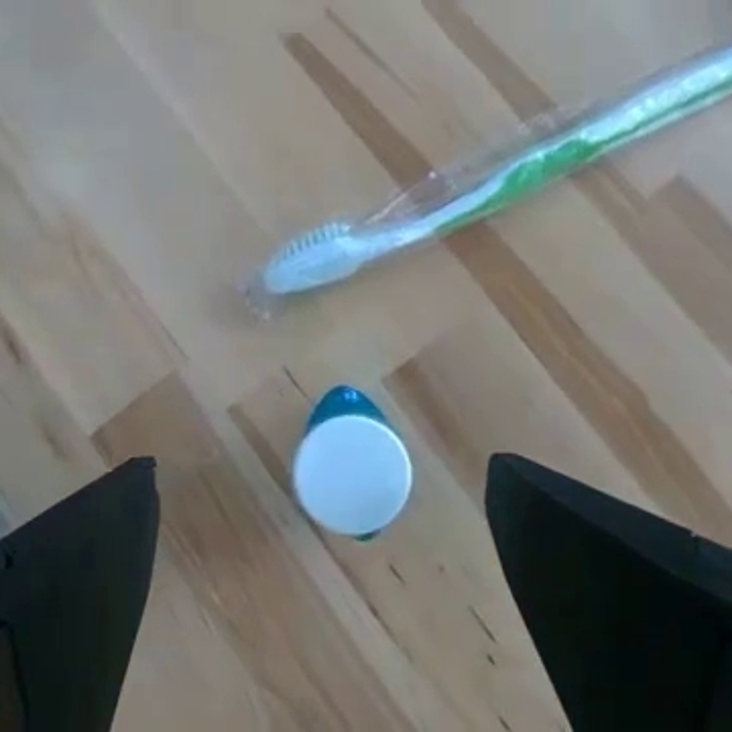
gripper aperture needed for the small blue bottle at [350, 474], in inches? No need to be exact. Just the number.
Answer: 1
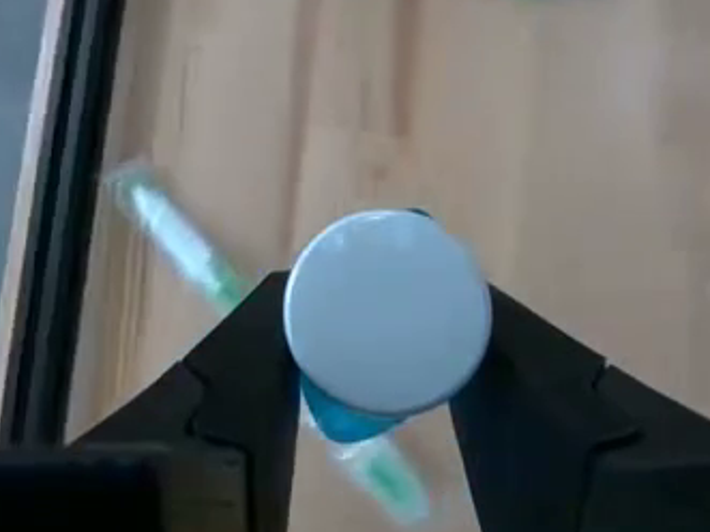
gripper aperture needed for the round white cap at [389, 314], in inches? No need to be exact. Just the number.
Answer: 1
